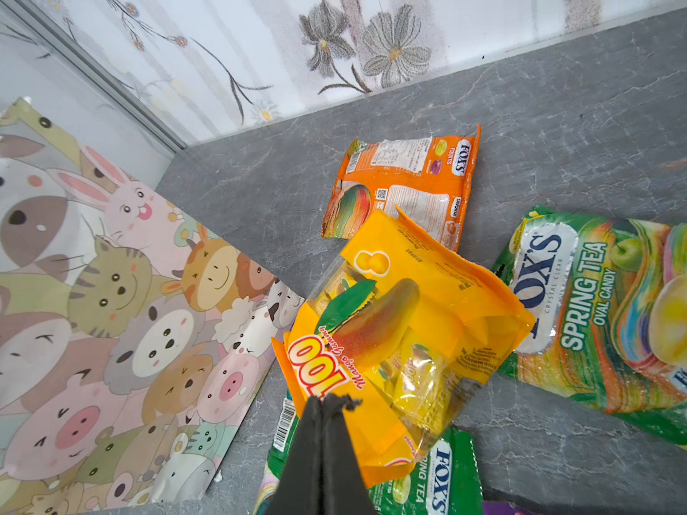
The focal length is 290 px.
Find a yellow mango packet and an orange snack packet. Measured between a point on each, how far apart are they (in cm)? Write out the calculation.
Yellow mango packet: pixel (409, 326), depth ≈ 19.8 cm
Orange snack packet: pixel (411, 176), depth ≈ 30.9 cm
Gap across the image ≈ 12.6 cm
Depth gap = 30.9 − 19.8 = 11.1 cm
Distance = √(gap across the image² + depth gap²) = √(12.6² + 11.1²) = 16.8 cm
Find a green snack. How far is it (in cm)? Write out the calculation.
Pixel: (618, 285)
Opposite edges: (603, 411), (622, 219)
Size in the image = √((622 − 603)² + (411 − 219)²) = 193 px
Real size ≈ 12.0 cm
Depth = focal length × real size ÷ size in the image = 290 × 12.0 ÷ 193 = 18.0 cm
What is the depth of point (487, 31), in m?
0.377
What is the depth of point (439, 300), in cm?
19.2
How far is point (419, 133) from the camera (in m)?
0.370
